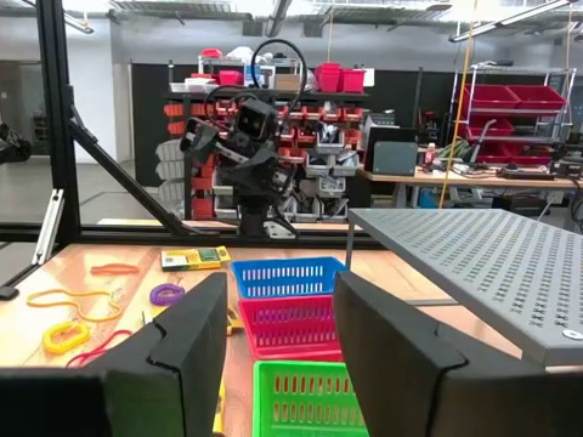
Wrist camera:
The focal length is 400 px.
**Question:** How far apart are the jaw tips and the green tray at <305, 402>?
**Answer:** 25.7 cm

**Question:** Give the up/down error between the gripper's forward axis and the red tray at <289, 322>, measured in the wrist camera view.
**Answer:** down by 21.5 cm

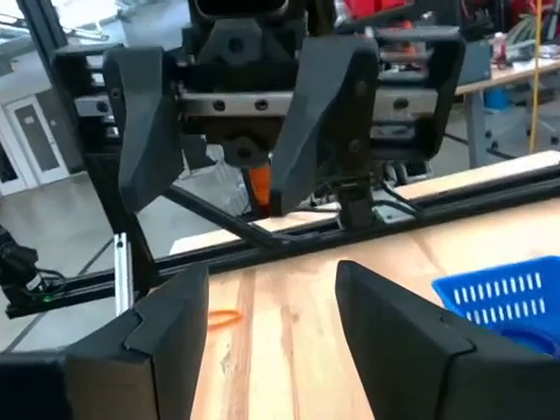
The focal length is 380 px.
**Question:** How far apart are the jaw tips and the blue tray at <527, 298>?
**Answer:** 35.6 cm

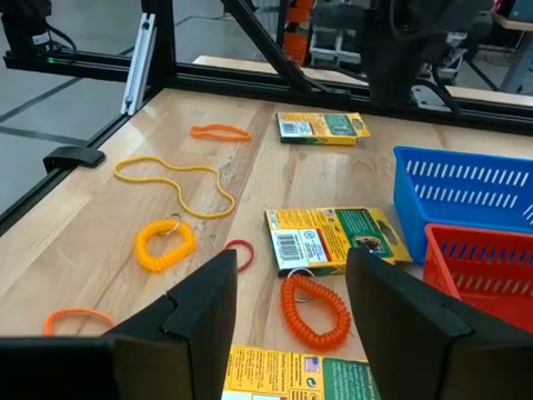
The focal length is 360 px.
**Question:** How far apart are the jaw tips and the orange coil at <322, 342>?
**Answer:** 15.0 cm

